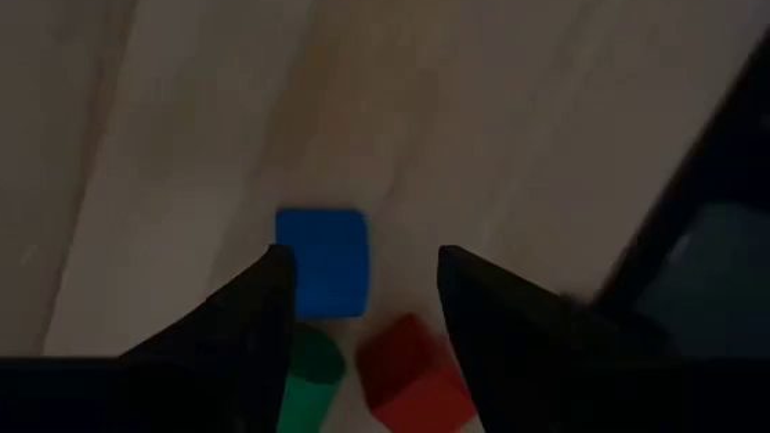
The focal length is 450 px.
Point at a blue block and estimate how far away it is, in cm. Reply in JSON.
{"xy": [325, 233], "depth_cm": 14.6}
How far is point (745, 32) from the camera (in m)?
0.156
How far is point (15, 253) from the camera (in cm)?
14.8
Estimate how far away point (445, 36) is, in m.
0.144
